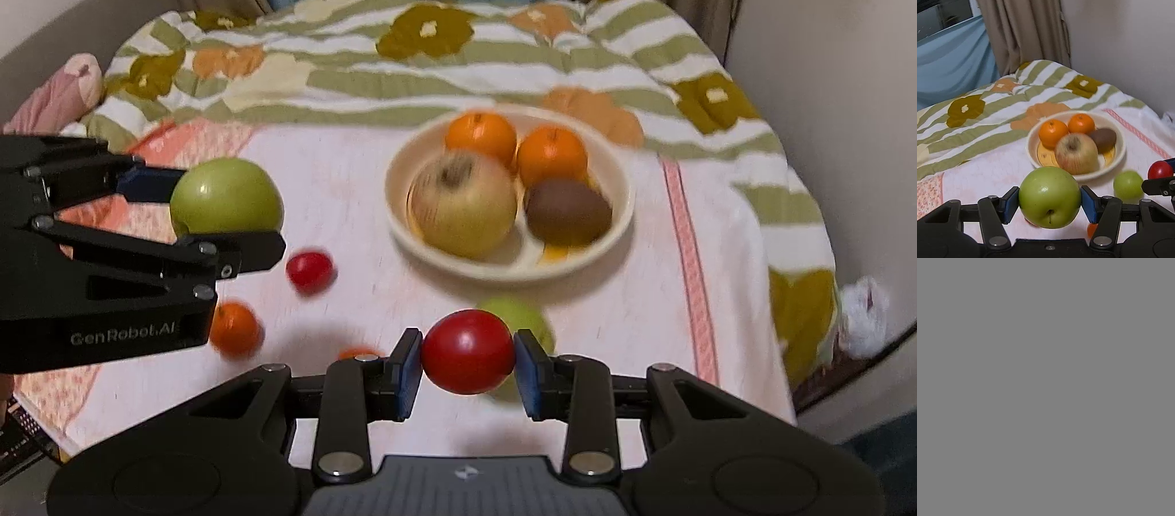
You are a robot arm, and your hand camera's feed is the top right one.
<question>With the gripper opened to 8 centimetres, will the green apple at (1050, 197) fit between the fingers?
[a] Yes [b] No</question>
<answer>[a]</answer>
